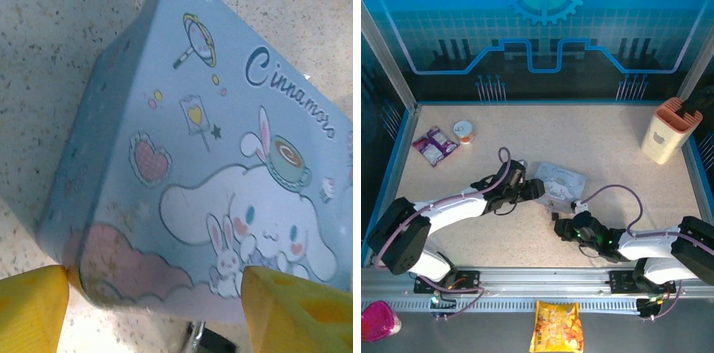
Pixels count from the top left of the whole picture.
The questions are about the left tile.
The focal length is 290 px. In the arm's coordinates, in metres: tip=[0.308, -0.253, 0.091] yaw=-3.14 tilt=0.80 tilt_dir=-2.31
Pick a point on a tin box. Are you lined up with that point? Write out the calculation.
Tin box: pixel (224, 146)
Going straight down, the gripper lands at: (143, 277)
Error right in the picture ~ 0.039 m
Error up in the picture ~ 0.049 m
Picture right, in the arm's axes = (cos(yaw), sin(yaw)) = (cos(-3.14), sin(-3.14)) = (-1.000, -0.002)
Picture up, in the arm's axes = (-sin(yaw), cos(yaw)) = (0.002, -1.000)
Move = error right * picture right + error up * picture up = 0.039 * (-1.000, -0.002) + 0.049 * (0.002, -1.000) = (-0.039, -0.049) m
New position = tip + move = (0.308, -0.253) + (-0.039, -0.049) = (0.269, -0.302) m
Distance to move = sqrt((-0.039)**2 + (-0.049)**2) = 0.063 m
Lined up (within 0.02 m)? 0.063 >= 0.02, so no
